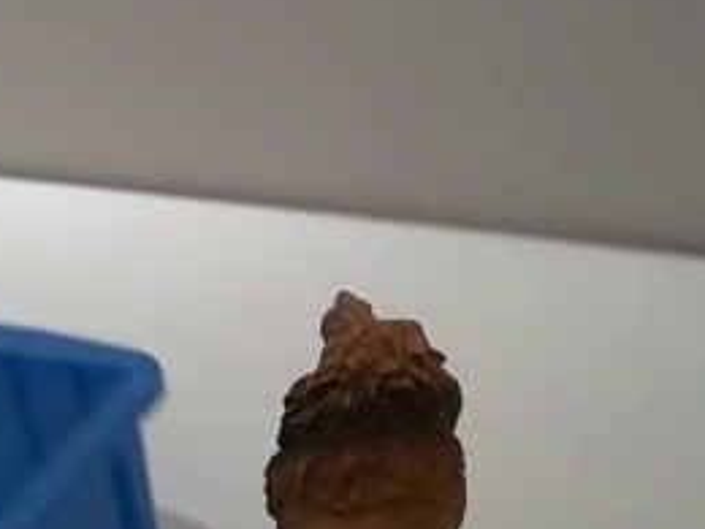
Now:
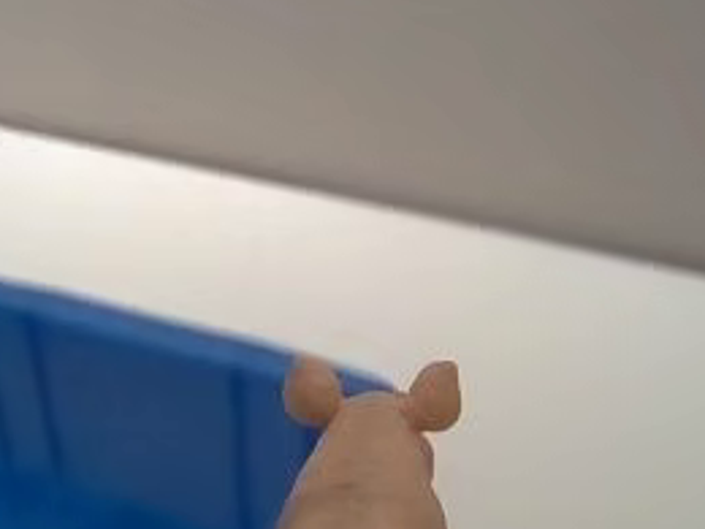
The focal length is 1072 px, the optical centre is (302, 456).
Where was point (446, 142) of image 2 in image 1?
[257, 132]
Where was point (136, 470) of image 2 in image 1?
out of view
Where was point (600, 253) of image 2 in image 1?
[412, 223]
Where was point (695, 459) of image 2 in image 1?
[484, 402]
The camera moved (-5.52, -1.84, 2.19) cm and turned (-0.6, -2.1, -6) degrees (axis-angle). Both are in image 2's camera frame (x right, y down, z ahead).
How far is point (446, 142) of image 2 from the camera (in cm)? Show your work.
Same point in image 1: (257, 132)
Lens distortion: small
Corrected for the turn = (257, 132) rotated by (0.6, 2.1, 6) degrees = (331, 119)
Disparity in x = 331 − 446 = -115 px
Pixels from centre = 331 − 302 = 29 px
Depth = (focal length × move right − pixels from centre × move ahead) ÷ disparity = (1072 × (-5.52) − 29 × 2.19) ÷ (-115) = (-5917.44 − 63.51) ÷ (-115) = -5980.95 ÷ (-115) = 52.0 cm
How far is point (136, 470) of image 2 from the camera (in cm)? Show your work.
Same point in image 1: out of view, so can't triangulate
Depth ≈ 35.3 cm
